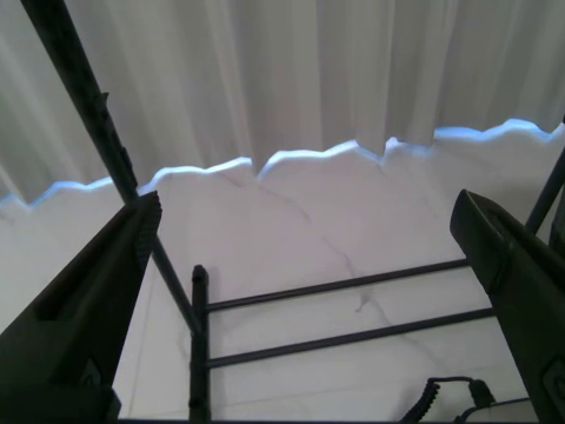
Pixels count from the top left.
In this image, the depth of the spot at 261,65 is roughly 112.0 cm.
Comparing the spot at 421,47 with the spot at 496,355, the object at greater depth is the spot at 421,47.
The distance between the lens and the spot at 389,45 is 106.8 cm.
